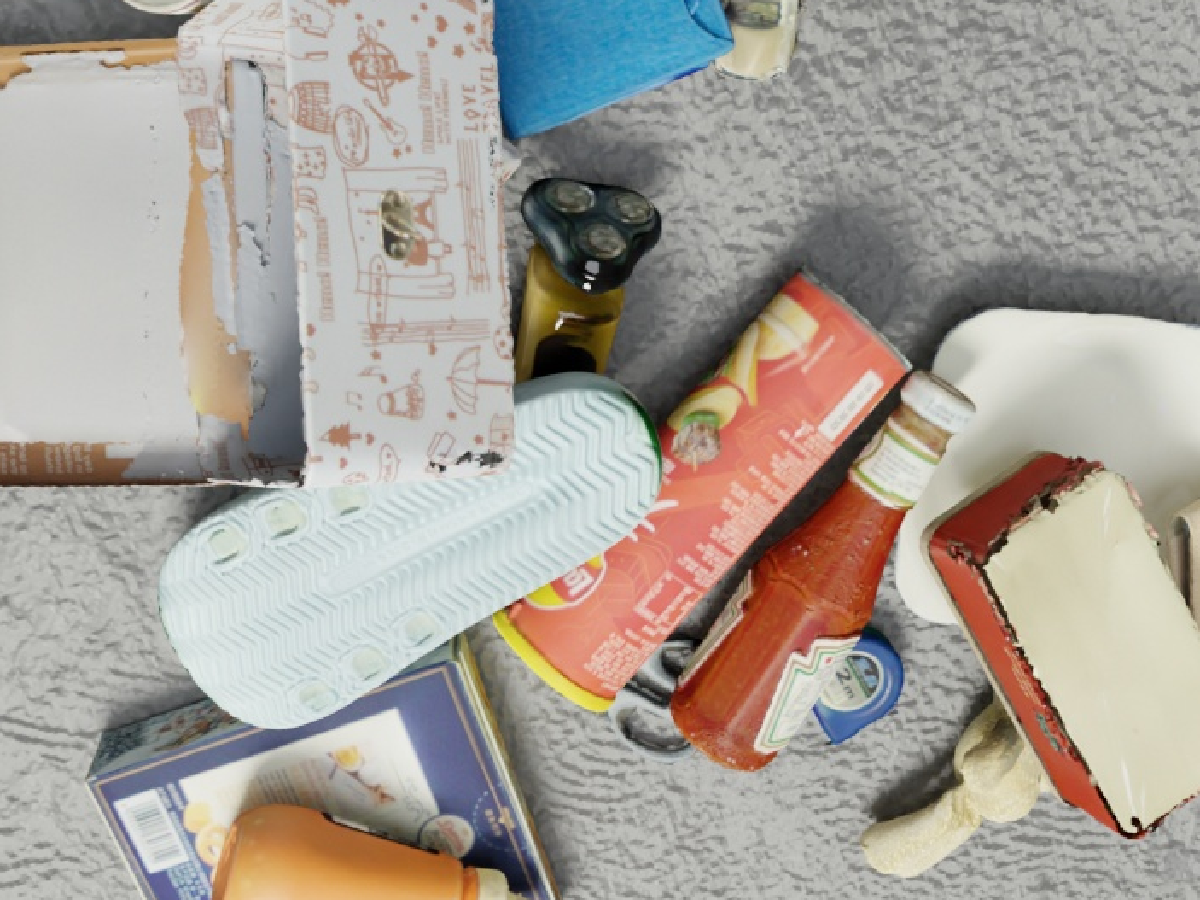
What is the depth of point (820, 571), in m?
0.702
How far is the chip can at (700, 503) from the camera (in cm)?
71.5
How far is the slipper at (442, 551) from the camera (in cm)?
69.0
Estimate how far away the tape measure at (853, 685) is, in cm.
79.3
